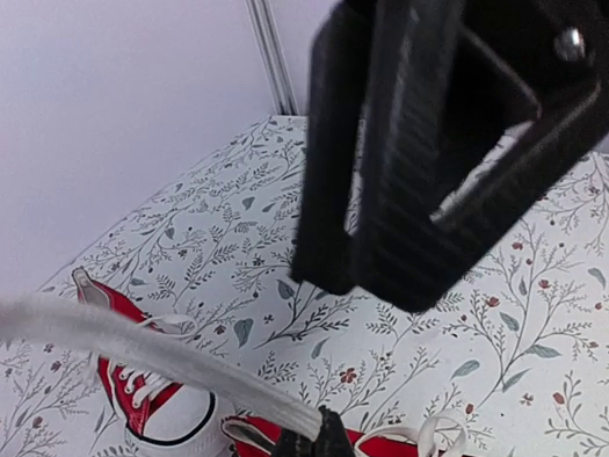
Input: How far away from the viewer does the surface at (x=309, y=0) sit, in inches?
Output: 25.5in
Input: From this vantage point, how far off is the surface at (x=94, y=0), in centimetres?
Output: 46.8cm
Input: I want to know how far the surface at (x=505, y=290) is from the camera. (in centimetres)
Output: 32.5cm
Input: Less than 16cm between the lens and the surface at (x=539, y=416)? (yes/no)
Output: no
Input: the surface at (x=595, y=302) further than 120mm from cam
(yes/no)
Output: yes
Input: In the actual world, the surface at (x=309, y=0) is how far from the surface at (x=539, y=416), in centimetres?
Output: 71.6cm
